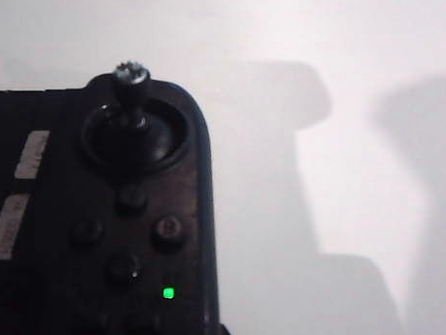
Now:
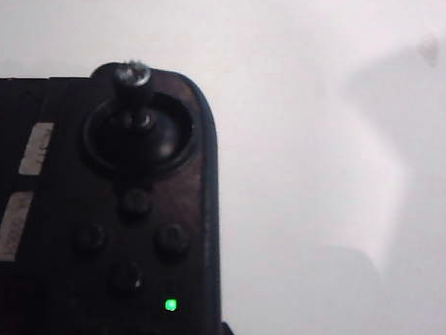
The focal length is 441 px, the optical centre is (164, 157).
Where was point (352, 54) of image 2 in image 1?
[403, 68]
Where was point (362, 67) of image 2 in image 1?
[415, 82]
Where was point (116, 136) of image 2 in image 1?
moved
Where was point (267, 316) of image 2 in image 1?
[324, 325]
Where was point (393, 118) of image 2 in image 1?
out of view
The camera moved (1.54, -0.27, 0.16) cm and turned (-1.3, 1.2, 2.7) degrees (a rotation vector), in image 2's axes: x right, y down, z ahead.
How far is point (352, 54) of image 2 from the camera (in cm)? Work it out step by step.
Match in image 1: (403, 68)
Lens distortion: small
Without the rotation = (403, 68) rotated by (1.3, -1.2, -2.7) degrees = (388, 48)
Shift in x = 388 - 352 = 36 px
Pixels from centre = 388 - 164 = 224 px
Depth = (focal length · move right - pixels from centre · move ahead) / shift = (441 · 1.54 - 224 · 0.16) / 36 = (679.14 - 35.84) / 36 = 643.3 / 36 = 17.9 cm
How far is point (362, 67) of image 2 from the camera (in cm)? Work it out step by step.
Match in image 1: (415, 82)
Lens distortion: small
Without the rotation = (415, 82) rotated by (1.3, -1.2, -2.7) degrees = (400, 61)
Shift in x = 400 - 362 = 38 px
Pixels from centre = 400 - 164 = 236 px
Depth = (focal length · move right - pixels from centre · move ahead) / shift = (441 · 1.54 - 236 · 0.16) / 38 = (679.14 - 37.76) / 38 = 641.38 / 38 = 16.9 cm
